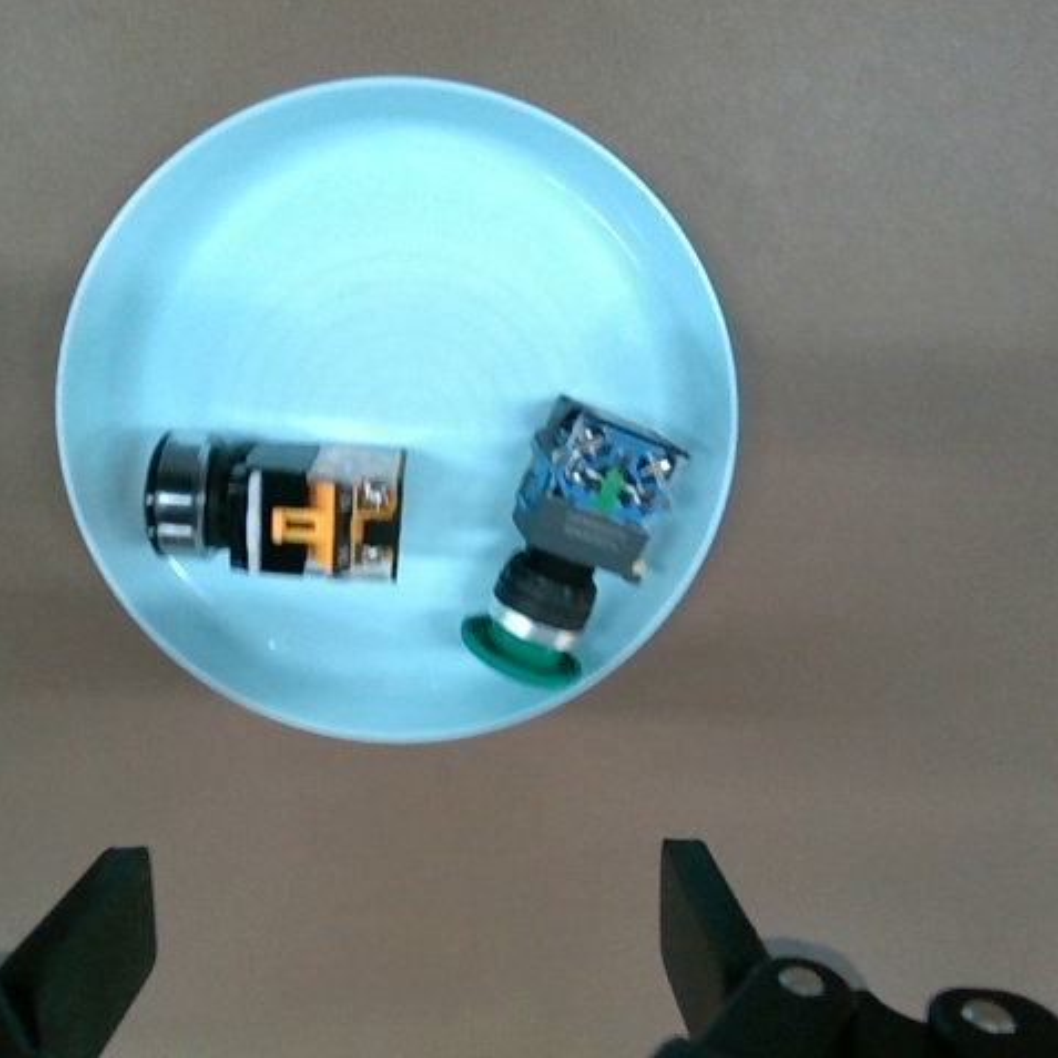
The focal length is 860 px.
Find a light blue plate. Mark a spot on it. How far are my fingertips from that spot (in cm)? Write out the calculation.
Where the fingertips would meet: at (412, 860), depth: about 16.4 cm
Light blue plate: at (378, 260), depth: about 23.5 cm
Ahead = object depth - fingertip depth = 23.5 - 16.4 = 7.1 cm
Right of the fingertips: about -1.4 cm
Down from the fingertips: about -13.7 cm
Total distance = sqrt(ahead^2 + right^2 + down^2) = sqrt(7.1^2 + (-1.4)^2 + (-13.7)^2) = 15.5 cm
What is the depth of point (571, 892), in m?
0.32
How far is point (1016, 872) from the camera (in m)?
0.33
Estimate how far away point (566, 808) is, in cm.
30.4
